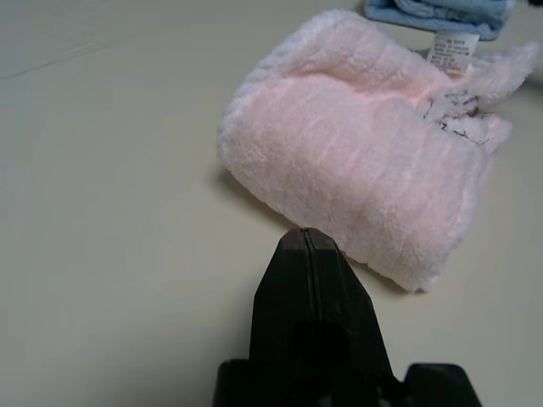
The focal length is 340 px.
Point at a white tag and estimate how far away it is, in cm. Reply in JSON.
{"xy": [453, 48], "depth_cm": 22.0}
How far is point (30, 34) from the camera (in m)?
0.372
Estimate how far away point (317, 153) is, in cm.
16.3
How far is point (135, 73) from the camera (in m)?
0.317
